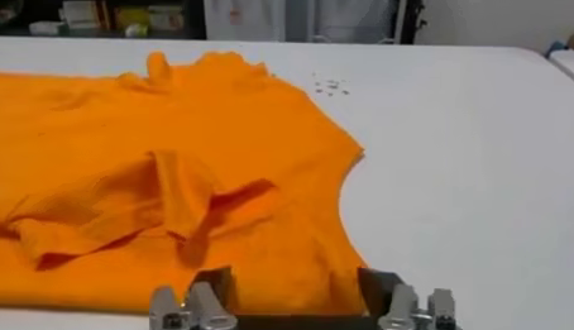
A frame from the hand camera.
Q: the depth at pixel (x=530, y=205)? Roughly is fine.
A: 30 cm
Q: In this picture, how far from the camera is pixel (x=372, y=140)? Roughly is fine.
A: 37 cm
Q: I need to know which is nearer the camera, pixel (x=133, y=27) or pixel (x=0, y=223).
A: pixel (x=0, y=223)
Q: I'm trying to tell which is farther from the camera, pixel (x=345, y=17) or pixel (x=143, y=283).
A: pixel (x=345, y=17)
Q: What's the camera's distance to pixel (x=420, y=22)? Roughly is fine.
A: 180 cm
